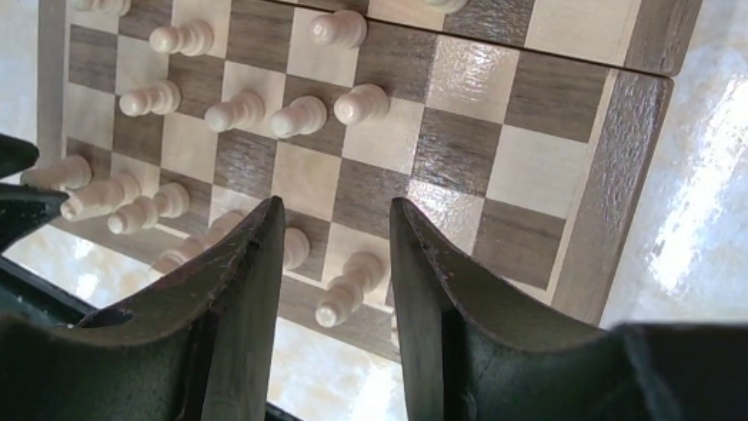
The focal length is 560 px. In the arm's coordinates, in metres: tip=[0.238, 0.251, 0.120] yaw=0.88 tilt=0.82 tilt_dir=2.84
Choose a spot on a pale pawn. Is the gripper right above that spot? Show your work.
Pale pawn: at (366, 103)
Going straight down, the gripper lands at: (415, 162)
Gap right in the picture ~ -0.015 m
Gap up in the picture ~ 0.024 m
Picture right, in the arm's axes = (cos(yaw), sin(yaw)) = (cos(0.88), sin(0.88)) = (0.637, 0.771)
Picture up, in the arm's axes = (-sin(yaw), cos(yaw)) = (-0.771, 0.637)
Move = gap right * picture right + gap up * picture up = -0.015 * (0.637, 0.771) + 0.024 * (-0.771, 0.637) = (-0.028, 0.004) m
Goal = tip + move = (0.238, 0.251) + (-0.028, 0.004) = (0.210, 0.255) m
Length of the move = sqrt((-0.028)**2 + 0.004**2) = 0.028 m
Lined up (within 0.02 m)? 0.028 >= 0.02, so no
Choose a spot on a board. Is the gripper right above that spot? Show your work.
Board: at (520, 149)
Going straight down, the gripper lands at: (415, 162)
Gap right in the picture ~ 0.040 m
Gap up in the picture ~ 0.008 m
Picture right, in the arm's axes = (cos(yaw), sin(yaw)) = (cos(0.88), sin(0.88)) = (0.637, 0.771)
Picture up, in the arm's axes = (-sin(yaw), cos(yaw)) = (-0.771, 0.637)
Move = gap right * picture right + gap up * picture up = 0.040 * (0.637, 0.771) + 0.008 * (-0.771, 0.637) = (0.019, 0.036) m
Goal = tip + move = (0.238, 0.251) + (0.019, 0.036) = (0.257, 0.287) m
Length of the move = sqrt(0.019**2 + 0.036**2) = 0.041 m
Lined up (within 0.02 m)? 0.041 >= 0.02, so no
